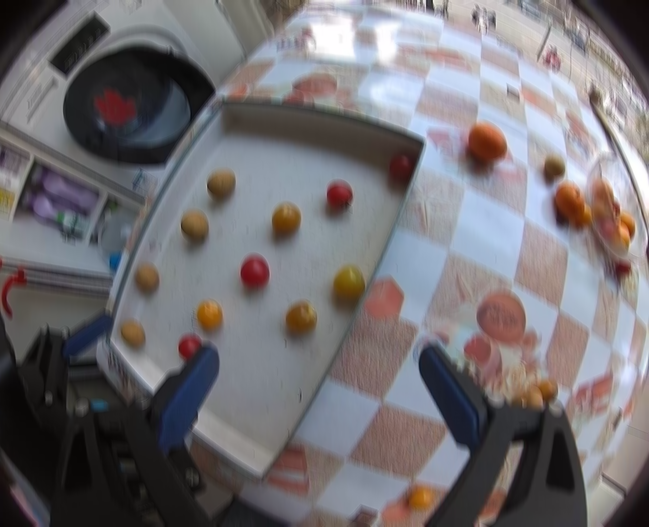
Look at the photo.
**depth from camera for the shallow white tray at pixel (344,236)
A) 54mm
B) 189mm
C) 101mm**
B

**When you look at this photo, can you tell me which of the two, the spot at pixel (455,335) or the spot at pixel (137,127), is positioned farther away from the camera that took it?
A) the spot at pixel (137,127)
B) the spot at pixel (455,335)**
A

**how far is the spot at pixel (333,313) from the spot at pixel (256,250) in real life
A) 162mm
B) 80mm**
B

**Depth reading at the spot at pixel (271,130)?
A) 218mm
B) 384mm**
A

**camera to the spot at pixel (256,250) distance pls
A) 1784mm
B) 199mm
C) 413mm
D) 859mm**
B

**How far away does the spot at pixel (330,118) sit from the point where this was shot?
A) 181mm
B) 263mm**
A

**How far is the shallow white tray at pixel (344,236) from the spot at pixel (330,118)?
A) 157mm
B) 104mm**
B

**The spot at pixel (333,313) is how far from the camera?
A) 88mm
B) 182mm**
B

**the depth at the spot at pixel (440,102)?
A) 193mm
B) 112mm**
A

